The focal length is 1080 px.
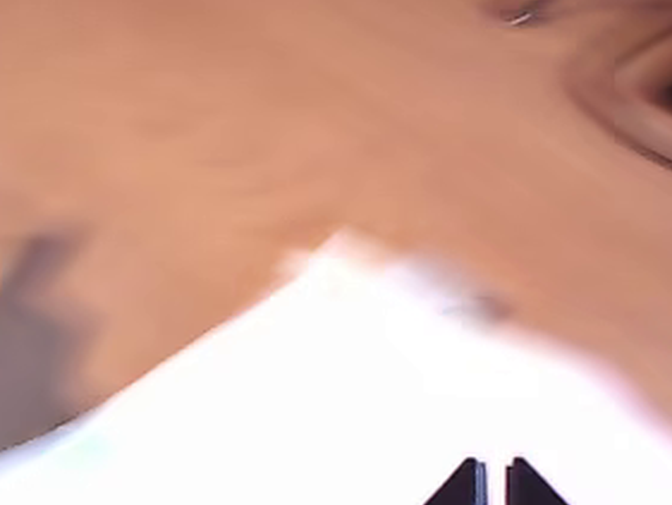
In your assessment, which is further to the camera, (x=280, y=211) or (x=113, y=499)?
(x=280, y=211)

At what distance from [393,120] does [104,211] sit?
13.1cm

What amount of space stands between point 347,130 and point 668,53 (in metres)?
0.16

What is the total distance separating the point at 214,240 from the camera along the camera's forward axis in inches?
17.56

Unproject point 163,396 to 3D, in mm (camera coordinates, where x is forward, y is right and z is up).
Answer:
(387, -59, -50)

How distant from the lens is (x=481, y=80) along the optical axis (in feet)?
1.67

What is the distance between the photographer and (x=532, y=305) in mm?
408

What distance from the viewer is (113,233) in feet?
1.49

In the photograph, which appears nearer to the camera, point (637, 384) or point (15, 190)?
point (637, 384)

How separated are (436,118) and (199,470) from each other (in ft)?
0.67

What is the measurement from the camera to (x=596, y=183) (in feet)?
1.49

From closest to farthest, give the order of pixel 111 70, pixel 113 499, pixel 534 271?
1. pixel 113 499
2. pixel 534 271
3. pixel 111 70

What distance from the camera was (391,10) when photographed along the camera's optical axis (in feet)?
1.82

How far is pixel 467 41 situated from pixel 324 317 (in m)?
0.19

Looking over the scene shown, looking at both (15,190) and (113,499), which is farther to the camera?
(15,190)

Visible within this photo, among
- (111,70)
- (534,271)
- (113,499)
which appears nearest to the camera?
(113,499)

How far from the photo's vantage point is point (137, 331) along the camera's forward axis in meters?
0.41

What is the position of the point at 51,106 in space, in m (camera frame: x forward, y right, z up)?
(0.515, -0.128, 0.066)

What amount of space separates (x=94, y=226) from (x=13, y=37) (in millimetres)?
150

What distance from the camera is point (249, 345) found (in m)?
0.40

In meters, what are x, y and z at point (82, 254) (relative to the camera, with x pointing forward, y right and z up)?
(0.446, -0.099, -0.001)

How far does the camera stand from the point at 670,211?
1.433ft

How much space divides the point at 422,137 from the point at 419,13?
100 mm
